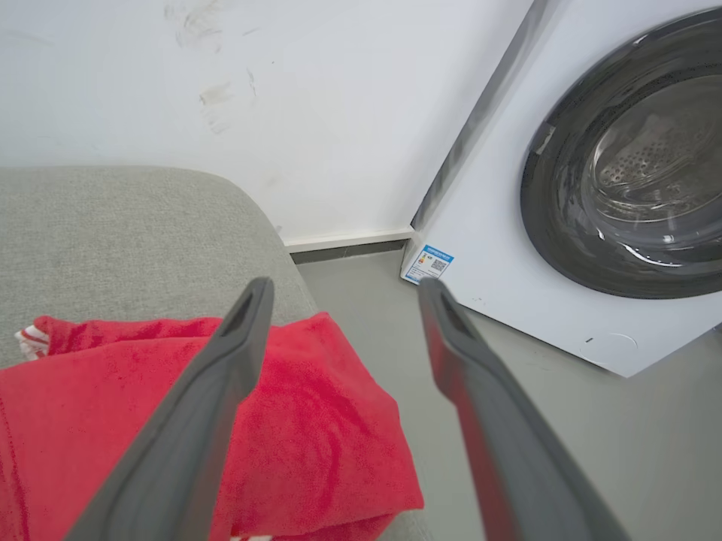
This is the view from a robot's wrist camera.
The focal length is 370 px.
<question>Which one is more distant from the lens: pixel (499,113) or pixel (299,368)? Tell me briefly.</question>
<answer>Pixel (499,113) is the more distant one.</answer>
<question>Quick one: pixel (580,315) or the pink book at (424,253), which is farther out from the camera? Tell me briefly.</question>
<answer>I can't see the pink book here.</answer>
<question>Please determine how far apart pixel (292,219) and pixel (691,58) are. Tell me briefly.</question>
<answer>23.9 in</answer>
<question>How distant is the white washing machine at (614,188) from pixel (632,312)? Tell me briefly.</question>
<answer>Estimated: 12.2 in.</answer>
